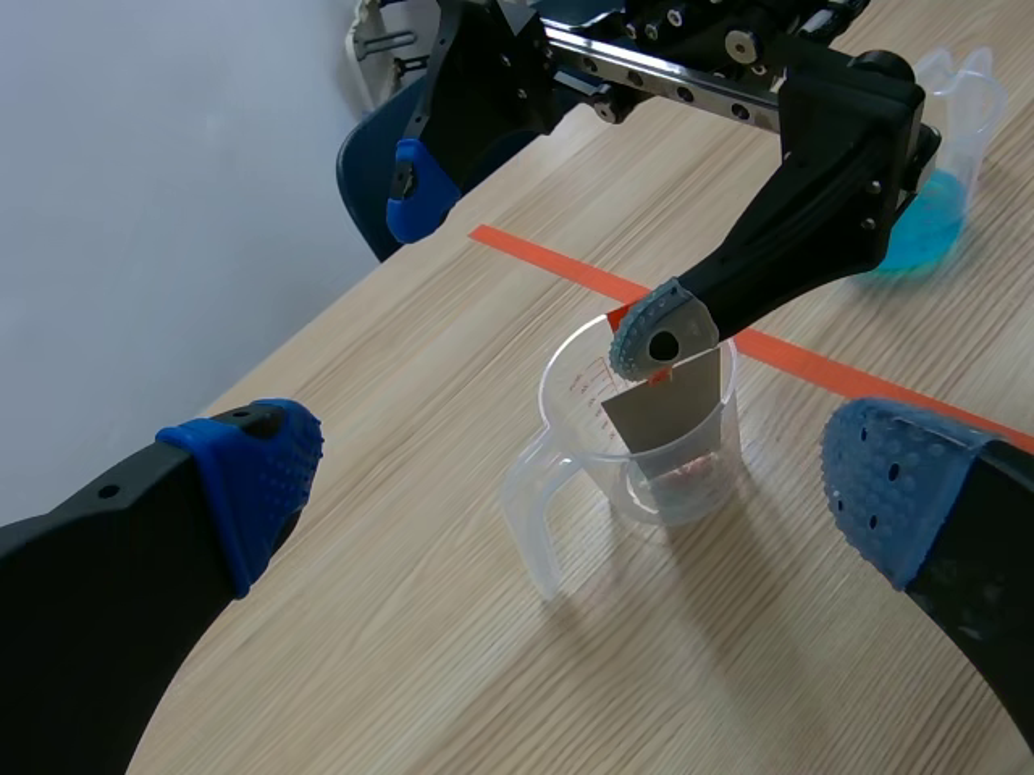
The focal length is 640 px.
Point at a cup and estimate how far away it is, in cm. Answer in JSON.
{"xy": [676, 483], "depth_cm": 29.8}
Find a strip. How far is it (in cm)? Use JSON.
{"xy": [837, 378], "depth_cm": 35.0}
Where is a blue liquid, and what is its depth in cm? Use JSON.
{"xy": [928, 230], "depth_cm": 35.4}
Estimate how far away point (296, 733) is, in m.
0.338
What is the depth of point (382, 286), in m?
0.599
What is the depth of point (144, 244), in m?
0.956
